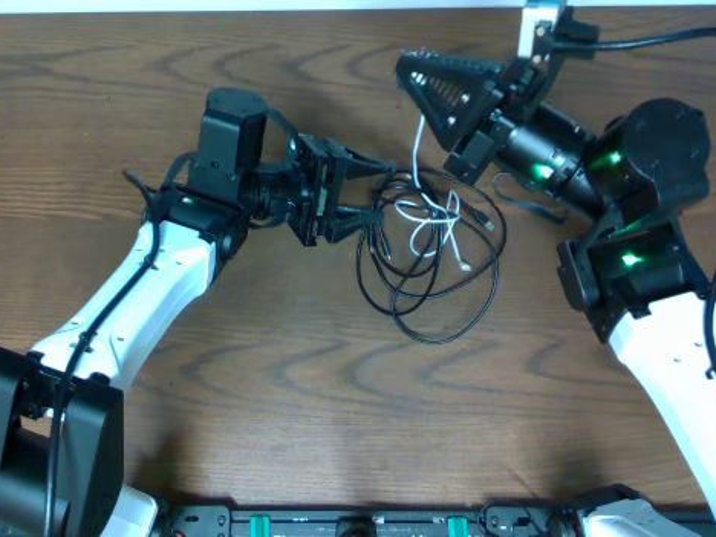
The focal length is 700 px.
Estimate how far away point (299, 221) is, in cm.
73.0
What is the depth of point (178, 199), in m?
0.612
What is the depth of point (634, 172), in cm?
44.3
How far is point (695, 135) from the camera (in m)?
0.444
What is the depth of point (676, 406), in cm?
46.7
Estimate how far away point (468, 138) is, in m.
0.544
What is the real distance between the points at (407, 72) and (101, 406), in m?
0.338
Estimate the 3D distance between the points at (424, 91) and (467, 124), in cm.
4.8
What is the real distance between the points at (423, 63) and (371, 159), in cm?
19.7
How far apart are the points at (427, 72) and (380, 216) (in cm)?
23.2
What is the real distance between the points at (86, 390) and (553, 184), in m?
0.372
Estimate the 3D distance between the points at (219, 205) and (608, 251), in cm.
31.7
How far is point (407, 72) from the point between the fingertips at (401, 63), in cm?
1.1
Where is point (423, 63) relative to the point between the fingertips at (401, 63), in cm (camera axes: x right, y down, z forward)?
1.4, 0.4, -1.5
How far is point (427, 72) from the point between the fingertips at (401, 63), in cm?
2.6
